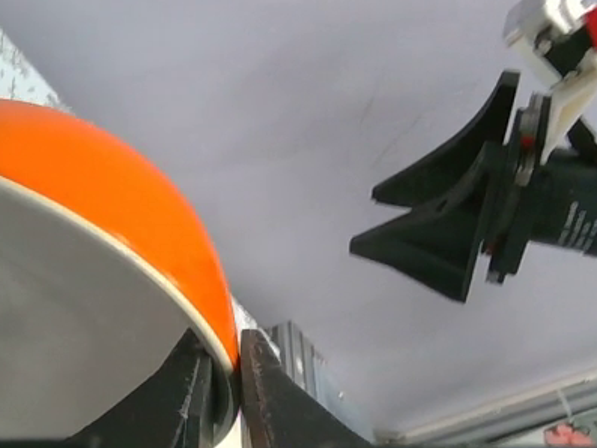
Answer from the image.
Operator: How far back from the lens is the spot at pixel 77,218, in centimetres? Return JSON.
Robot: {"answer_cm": 9.5}
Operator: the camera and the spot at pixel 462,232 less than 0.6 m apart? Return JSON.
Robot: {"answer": true}
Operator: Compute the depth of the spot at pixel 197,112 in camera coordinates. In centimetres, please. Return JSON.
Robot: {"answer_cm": 51.4}
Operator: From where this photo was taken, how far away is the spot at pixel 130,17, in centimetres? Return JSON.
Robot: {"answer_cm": 46.0}
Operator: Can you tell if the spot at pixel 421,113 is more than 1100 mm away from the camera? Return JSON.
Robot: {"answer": false}
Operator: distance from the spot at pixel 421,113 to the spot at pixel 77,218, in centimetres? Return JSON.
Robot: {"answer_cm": 47.6}
